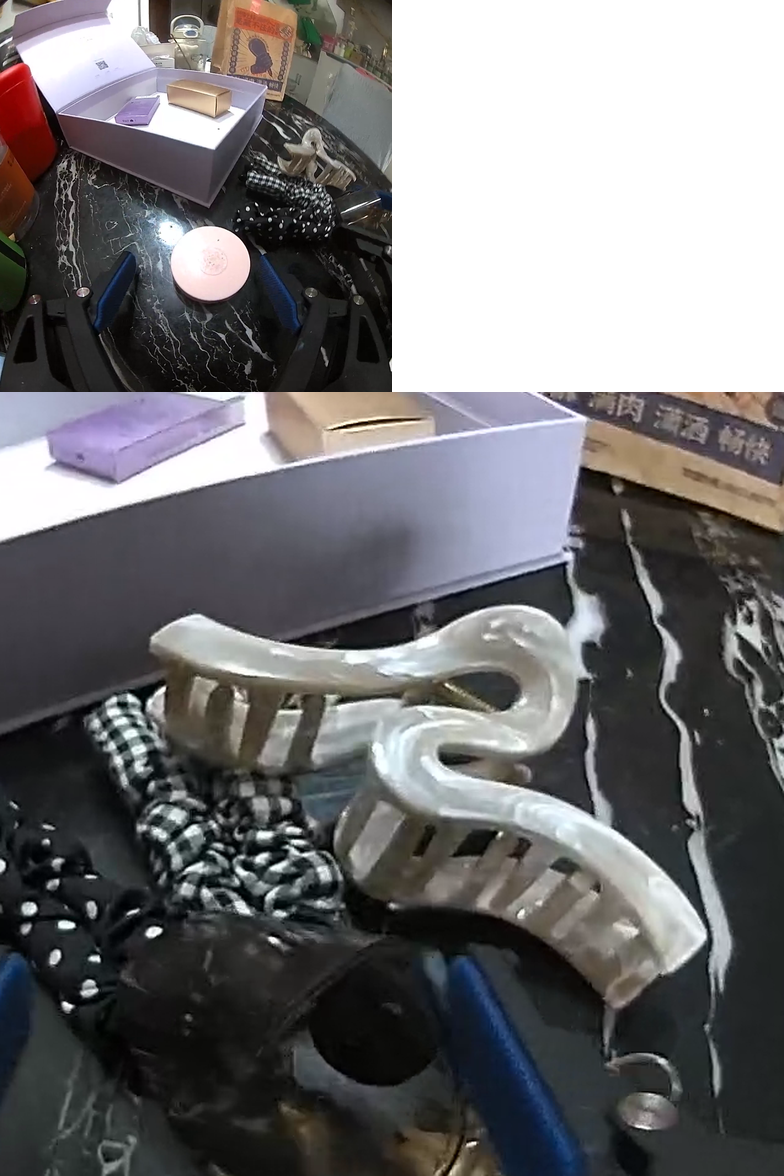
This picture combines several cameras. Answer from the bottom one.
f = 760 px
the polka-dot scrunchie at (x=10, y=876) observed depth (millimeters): 137
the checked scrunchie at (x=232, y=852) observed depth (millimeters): 150
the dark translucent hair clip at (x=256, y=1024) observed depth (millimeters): 99
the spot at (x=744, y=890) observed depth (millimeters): 182
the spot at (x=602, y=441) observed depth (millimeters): 323
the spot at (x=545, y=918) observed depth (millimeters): 158
